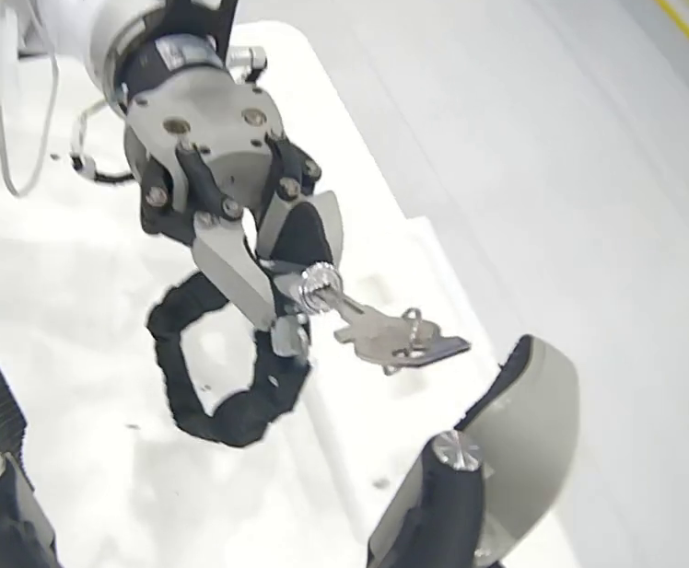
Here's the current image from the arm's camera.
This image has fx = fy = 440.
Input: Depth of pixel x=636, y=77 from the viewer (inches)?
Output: Approx. 83.1 inches.
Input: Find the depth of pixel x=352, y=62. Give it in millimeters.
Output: Approx. 1578 millimeters.
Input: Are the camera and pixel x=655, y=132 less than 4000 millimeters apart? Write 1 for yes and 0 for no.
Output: 1
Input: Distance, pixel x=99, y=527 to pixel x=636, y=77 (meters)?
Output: Approx. 2.506 meters.
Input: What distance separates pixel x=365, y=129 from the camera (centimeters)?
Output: Approx. 148.3 centimeters.
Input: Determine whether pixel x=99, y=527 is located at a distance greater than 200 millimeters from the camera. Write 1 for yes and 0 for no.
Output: 1
